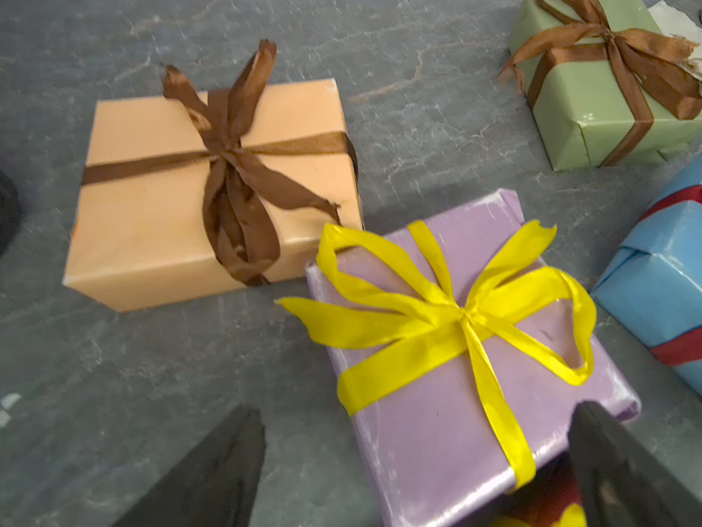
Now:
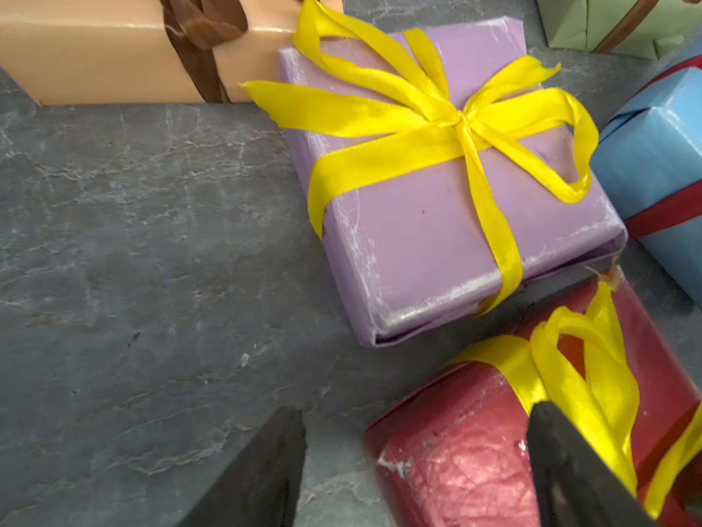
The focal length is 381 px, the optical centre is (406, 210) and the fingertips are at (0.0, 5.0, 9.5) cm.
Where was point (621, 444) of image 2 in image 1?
out of view
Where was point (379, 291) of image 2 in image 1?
[401, 508]
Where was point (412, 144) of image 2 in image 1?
[422, 346]
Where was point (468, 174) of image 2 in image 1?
[474, 370]
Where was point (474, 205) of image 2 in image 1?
[481, 402]
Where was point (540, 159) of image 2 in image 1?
[542, 343]
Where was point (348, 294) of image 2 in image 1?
[377, 502]
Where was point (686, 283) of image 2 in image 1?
out of view
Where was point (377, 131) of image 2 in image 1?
[390, 338]
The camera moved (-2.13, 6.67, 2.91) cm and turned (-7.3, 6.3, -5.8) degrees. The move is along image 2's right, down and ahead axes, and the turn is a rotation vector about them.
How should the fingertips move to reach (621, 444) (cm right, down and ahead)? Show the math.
Same point in image 1: out of view, so can't triangulate
Depth: about 11.1 cm
Right of the camera: about 6.3 cm
Down from the camera: about 6.4 cm
From the fingertips = (right, down, depth) - fingertips = (6.3, 6.4, 11.1) - (0.0, 5.0, 9.5) = (6.3, 1.4, 1.6) cm
Between the fingers? no
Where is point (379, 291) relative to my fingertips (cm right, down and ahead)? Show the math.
Same point in image 1: (401, 508)
Lens distortion: small, but non-square pixels can throw off triangulation
Depth: about 14.6 cm
Right of the camera: about -1.1 cm
Down from the camera: about 2.9 cm
From the fingertips = (right, down, depth) - fingertips = (-1.1, 2.9, 14.6) - (0.0, 5.0, 9.5) = (-1.1, -2.1, 5.1) cm
Between the fingers? no
